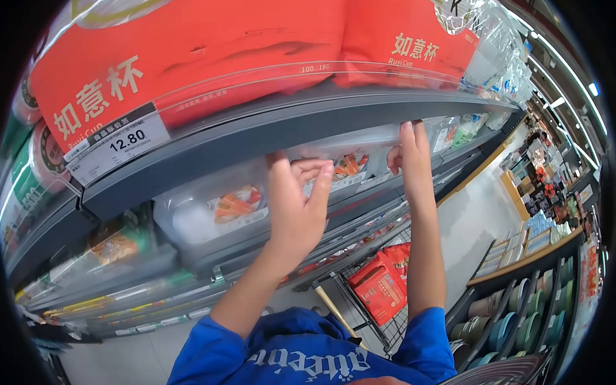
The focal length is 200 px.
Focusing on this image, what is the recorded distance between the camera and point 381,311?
90.9 centimetres

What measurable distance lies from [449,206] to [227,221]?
2.68 metres

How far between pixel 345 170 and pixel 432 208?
178 millimetres

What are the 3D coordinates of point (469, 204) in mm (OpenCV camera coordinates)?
(2419, 151, 2300)

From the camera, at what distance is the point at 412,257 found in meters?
0.33

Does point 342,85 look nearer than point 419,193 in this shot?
Yes

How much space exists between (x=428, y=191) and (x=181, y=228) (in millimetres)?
399

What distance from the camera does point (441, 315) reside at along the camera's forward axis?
0.903ft

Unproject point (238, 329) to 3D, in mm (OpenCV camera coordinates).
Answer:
(-122, 239, 280)

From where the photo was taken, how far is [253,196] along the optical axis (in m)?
0.31

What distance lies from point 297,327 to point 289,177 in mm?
462

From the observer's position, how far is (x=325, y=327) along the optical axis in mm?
507

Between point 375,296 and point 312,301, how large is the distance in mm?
685

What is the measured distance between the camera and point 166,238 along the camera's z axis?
30.4 cm

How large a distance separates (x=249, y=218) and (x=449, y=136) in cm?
65.5

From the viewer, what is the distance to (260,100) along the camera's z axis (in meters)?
0.16

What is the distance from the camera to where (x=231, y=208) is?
30.7 cm

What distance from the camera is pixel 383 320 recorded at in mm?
907

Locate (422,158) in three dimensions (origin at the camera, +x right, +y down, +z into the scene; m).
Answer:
(0.169, -0.051, 0.262)
